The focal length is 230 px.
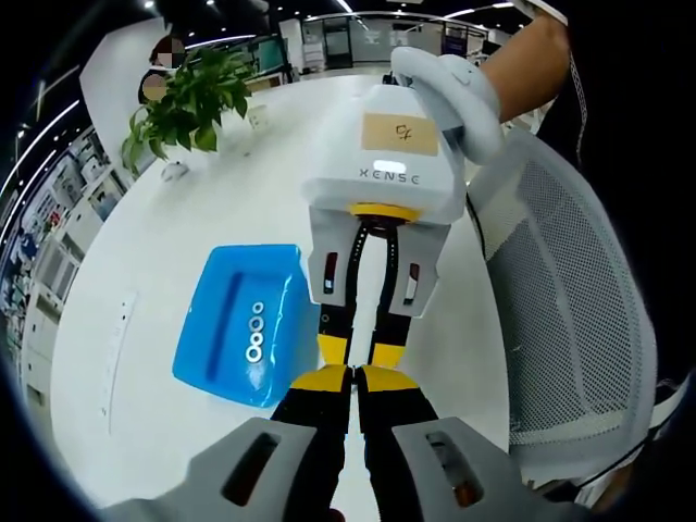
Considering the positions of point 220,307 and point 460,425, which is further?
point 220,307

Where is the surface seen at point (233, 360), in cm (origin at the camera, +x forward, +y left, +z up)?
(21.7, 13.5, -11.1)

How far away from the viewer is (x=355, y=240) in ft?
0.462

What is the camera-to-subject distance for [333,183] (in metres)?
0.074

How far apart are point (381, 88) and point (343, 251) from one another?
9.6 cm

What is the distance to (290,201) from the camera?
37.1 cm

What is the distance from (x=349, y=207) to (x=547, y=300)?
0.927 ft

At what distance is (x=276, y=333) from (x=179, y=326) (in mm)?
188

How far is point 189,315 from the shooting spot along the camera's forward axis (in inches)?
7.85

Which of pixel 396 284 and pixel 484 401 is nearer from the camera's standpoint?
pixel 396 284

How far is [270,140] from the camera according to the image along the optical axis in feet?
1.787

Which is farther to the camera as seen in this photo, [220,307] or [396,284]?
[220,307]

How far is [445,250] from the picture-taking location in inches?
11.41

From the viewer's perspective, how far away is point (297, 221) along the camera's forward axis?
1.124 feet

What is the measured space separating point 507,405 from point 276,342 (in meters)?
0.245

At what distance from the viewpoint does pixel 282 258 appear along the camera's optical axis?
0.249 metres

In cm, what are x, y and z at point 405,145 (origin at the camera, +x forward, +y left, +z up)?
(6.8, -1.7, 3.9)

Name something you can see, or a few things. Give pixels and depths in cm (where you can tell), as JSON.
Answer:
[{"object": "mesh office chair", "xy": [576, 306]}, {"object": "tray", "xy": [223, 315], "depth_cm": 25.0}]
